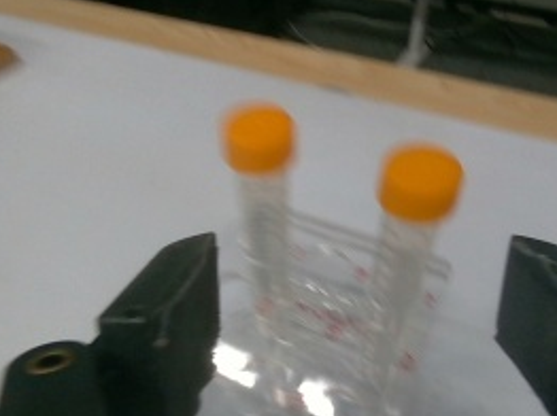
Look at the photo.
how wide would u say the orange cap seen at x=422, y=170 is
1.9 centimeters.
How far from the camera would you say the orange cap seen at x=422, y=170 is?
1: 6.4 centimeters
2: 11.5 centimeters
2: 11.5 centimeters
